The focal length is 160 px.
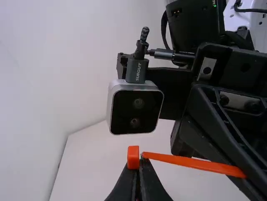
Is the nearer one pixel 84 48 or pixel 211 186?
pixel 211 186

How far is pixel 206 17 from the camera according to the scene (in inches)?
6.56

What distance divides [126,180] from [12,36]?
0.907 m

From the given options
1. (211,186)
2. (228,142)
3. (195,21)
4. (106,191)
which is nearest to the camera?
(228,142)

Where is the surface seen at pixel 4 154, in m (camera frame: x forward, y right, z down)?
(0.505, -0.414, 0.161)

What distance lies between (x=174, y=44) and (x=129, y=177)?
17.1 cm

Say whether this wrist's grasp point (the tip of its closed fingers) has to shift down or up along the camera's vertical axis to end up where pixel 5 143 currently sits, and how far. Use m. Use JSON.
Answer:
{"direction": "down", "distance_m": 0.098}

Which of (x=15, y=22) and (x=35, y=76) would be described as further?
(x=35, y=76)

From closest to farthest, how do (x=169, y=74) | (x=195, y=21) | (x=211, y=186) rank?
1. (x=169, y=74)
2. (x=195, y=21)
3. (x=211, y=186)

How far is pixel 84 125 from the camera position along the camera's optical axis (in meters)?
0.962

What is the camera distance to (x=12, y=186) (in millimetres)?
484

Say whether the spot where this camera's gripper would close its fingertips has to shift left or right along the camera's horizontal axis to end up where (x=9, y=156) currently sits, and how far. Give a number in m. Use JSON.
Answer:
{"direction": "left", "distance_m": 0.409}

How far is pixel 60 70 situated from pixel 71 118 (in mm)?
278

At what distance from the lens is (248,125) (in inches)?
4.37

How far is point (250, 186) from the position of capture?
7.3cm

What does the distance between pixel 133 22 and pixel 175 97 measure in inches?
30.01

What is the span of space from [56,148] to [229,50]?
85.2 centimetres

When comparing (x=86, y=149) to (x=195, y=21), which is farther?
(x=86, y=149)

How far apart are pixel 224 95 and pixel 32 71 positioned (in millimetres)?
888

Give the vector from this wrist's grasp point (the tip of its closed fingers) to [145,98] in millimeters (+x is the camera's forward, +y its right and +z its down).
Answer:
(27, 6, -37)

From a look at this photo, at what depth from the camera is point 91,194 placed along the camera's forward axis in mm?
539

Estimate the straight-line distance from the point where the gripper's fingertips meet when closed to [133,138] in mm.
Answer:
631

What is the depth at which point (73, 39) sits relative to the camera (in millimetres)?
772

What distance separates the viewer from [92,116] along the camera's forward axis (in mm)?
952

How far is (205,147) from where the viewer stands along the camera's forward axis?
0.105 m

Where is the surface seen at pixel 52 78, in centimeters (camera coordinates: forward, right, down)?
(81.6, -42.9, -11.9)

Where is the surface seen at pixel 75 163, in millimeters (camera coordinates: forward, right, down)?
(702, -268, 267)
